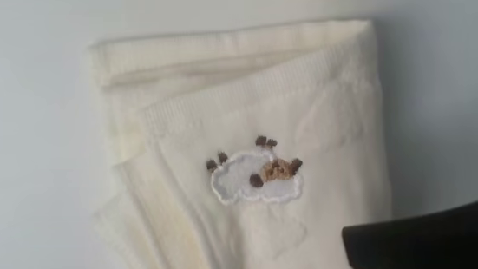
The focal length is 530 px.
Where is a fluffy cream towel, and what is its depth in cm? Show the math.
Position in the image: (245, 133)
Opposite edges: (98, 221), (389, 194)
Apparent span = sqrt((389 - 98)^2 + (221 - 194)^2) = 292 px
True span: about 14.4 cm
Depth = focal length * true span / apparent span = 530 * 14.4 / 292 = 26.1 cm
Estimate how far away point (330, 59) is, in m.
0.233
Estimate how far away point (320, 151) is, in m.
0.243
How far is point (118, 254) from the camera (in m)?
0.271
